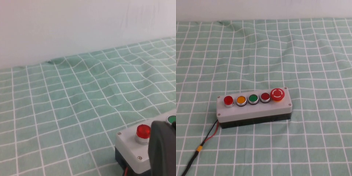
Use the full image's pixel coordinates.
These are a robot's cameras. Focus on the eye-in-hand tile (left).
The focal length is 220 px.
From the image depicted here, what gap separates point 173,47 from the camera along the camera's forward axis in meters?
0.778

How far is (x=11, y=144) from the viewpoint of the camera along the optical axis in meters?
0.470

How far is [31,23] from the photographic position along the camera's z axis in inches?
26.86

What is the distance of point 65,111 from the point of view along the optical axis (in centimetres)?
54.4

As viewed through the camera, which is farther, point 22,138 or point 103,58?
point 103,58

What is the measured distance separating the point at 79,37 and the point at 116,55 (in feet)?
0.451

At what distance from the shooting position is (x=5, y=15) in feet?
2.124

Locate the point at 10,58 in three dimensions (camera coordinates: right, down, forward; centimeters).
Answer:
(-25.2, -9.5, 72.4)

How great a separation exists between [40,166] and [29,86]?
0.281m

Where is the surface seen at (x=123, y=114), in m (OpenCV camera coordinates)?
(0.083, 0.061, 0.521)

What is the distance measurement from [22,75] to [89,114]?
0.292 m

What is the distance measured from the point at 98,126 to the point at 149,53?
1.248 feet

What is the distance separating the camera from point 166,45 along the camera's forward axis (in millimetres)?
794

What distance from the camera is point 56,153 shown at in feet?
1.458

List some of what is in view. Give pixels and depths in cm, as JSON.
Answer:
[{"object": "box", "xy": [128, 146], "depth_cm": 36.7}, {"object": "button switch", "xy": [143, 130], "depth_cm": 36.9}]

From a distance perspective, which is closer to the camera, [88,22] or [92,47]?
[88,22]

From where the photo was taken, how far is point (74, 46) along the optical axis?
2.505 ft

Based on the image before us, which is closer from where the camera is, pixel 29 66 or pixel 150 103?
pixel 150 103
